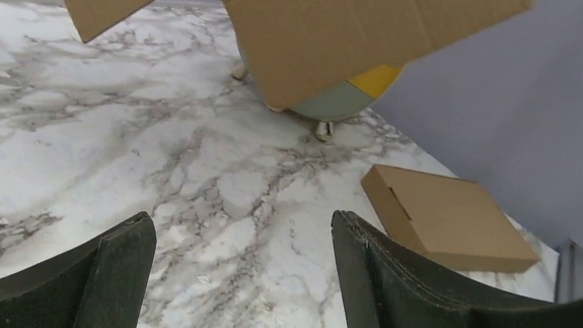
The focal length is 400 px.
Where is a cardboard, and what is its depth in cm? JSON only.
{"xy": [446, 218], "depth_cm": 46.3}
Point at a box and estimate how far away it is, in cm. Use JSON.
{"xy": [330, 2], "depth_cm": 18.0}
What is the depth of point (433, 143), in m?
0.684
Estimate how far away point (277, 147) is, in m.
0.487
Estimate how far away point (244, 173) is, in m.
0.426
